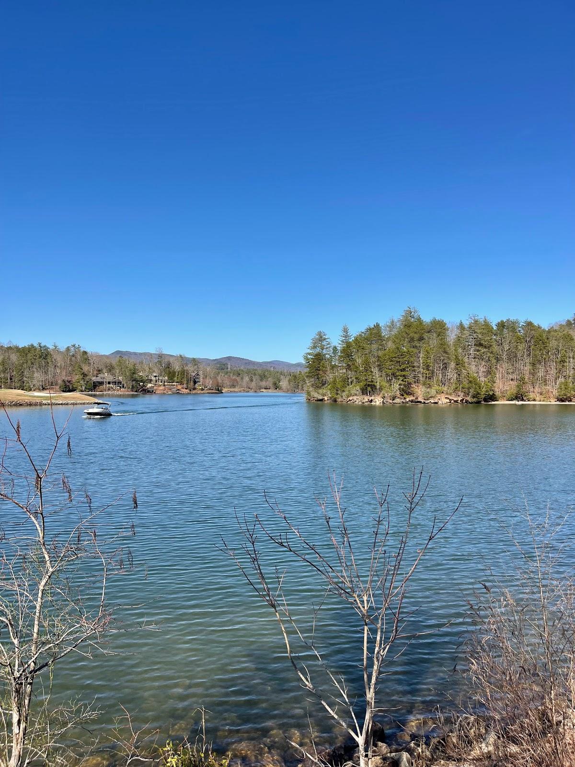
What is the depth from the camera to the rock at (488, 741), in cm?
536.3
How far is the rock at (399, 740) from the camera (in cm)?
639.5
